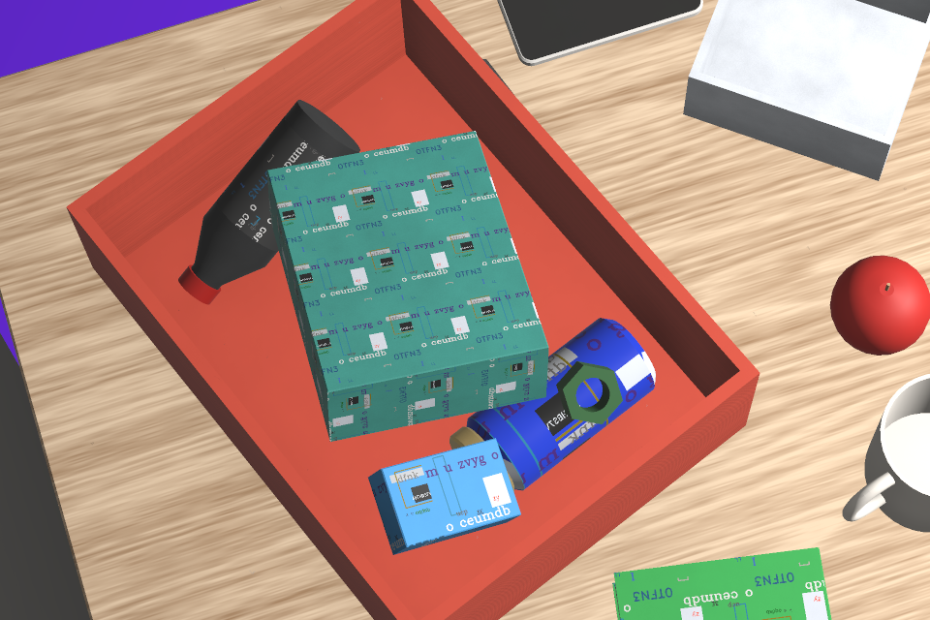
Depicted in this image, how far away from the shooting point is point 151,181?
6.064ft

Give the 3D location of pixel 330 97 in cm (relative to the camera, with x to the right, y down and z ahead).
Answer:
(-10.2, -16.1, 194.4)

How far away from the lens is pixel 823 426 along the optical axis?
1869mm

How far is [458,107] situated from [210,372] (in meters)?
0.31

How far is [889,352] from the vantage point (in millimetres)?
1853

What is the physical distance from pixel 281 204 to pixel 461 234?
0.13 metres

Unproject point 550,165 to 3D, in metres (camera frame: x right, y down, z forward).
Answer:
(0.061, -0.103, 1.831)

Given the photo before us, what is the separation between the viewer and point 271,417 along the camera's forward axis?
1877 millimetres

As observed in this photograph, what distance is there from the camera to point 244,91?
1.84 m

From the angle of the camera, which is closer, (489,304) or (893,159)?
(489,304)

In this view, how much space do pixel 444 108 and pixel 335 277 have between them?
0.879 feet

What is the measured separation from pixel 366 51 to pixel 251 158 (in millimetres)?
128

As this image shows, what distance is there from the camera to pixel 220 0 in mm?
2742

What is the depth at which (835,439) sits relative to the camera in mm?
1865

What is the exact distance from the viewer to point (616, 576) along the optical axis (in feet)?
5.91

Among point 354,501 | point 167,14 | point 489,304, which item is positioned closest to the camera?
point 489,304

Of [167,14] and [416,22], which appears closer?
[416,22]

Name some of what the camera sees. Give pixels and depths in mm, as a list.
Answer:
- box [444,496]: 1750 mm
